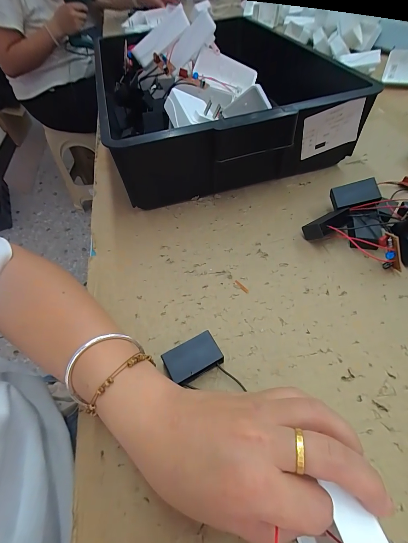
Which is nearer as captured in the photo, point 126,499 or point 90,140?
point 126,499

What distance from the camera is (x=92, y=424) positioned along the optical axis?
8.44 inches

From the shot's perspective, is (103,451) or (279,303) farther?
(279,303)

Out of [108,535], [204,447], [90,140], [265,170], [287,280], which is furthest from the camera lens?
[90,140]

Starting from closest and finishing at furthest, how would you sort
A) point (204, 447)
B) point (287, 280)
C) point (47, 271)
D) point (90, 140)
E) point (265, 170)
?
point (204, 447)
point (47, 271)
point (287, 280)
point (265, 170)
point (90, 140)

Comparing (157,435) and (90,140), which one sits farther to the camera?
(90,140)

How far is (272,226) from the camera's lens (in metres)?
0.333

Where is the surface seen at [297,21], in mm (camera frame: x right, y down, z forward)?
(271, -723, 758)

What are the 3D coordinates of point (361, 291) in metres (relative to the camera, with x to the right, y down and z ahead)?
(0.162, 0.020, 0.270)

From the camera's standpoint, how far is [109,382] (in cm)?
17.8

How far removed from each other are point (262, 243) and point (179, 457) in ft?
0.780

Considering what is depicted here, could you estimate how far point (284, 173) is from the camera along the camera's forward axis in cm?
39.4

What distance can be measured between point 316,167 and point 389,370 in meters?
0.296

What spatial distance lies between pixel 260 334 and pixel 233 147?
23.2cm

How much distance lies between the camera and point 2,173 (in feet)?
6.343

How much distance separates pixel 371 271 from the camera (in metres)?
0.283

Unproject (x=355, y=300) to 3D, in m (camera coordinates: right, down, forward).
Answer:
(0.152, 0.030, 0.264)

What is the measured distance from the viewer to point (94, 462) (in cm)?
19.9

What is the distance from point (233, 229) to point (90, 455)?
270mm

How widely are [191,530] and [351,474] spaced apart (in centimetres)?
11.9

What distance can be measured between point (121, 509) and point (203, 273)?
8.18 inches

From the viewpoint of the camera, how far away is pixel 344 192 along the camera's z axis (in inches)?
12.39

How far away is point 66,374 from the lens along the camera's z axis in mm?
191
